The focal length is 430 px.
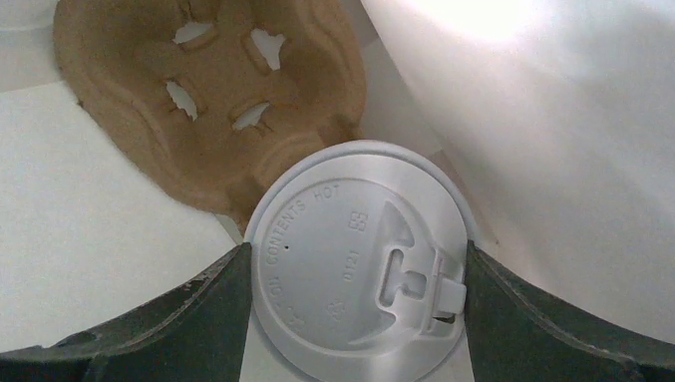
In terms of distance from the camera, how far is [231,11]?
21.0cm

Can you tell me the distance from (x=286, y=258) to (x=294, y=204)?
1.9 cm

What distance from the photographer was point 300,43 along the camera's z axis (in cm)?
20.6

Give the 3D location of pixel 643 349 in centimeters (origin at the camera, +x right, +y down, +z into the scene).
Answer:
(4.8, 2.5, 6.3)

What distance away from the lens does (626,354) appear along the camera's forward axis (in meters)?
0.060

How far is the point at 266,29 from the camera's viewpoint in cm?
21.2

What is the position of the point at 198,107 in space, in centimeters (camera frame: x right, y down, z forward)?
(-6.9, -4.2, 22.1)

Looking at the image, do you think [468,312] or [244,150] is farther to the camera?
[244,150]

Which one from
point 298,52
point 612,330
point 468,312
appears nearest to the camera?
point 612,330

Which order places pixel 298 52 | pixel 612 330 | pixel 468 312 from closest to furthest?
pixel 612 330 → pixel 468 312 → pixel 298 52

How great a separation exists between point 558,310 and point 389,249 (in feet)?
0.208

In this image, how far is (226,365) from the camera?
114 millimetres

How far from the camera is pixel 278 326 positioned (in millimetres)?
149

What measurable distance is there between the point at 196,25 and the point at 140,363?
0.180 meters

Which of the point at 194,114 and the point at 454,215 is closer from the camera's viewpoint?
the point at 454,215

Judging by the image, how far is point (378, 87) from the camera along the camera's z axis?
22.5 centimetres

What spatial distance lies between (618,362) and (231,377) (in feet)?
0.317

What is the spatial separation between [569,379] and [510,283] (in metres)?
0.037

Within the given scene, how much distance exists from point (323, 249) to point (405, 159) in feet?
0.134

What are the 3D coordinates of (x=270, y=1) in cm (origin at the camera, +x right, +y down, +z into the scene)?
(-3.0, -8.7, 20.3)

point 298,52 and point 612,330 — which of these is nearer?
point 612,330

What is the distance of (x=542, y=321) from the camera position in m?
0.082

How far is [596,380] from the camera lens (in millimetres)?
61
